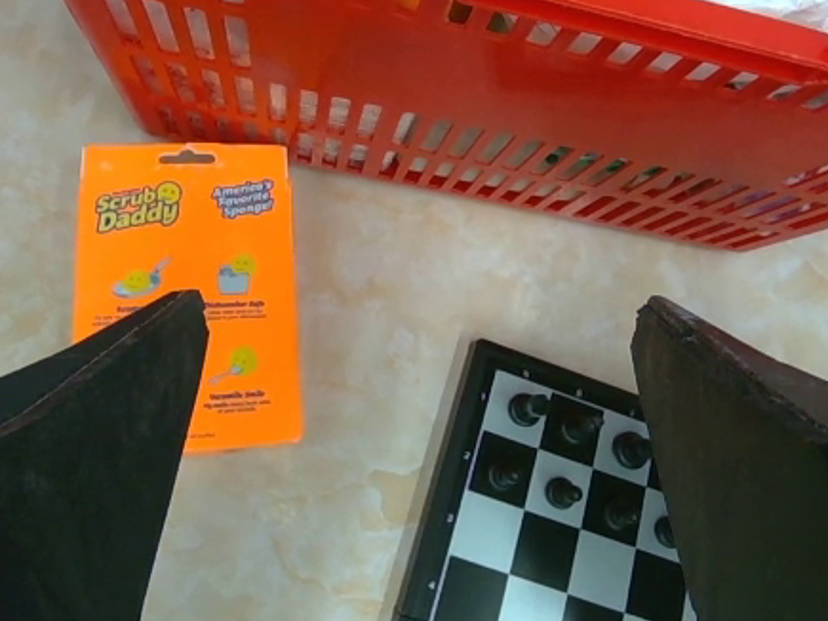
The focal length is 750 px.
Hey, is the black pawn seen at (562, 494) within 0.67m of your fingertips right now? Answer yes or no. Yes.
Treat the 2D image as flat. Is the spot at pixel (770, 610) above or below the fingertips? Below.
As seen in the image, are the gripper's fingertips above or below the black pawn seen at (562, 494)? Above.
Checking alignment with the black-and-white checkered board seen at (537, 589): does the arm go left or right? Right.
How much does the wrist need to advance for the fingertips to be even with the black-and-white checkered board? Around 0.015m.
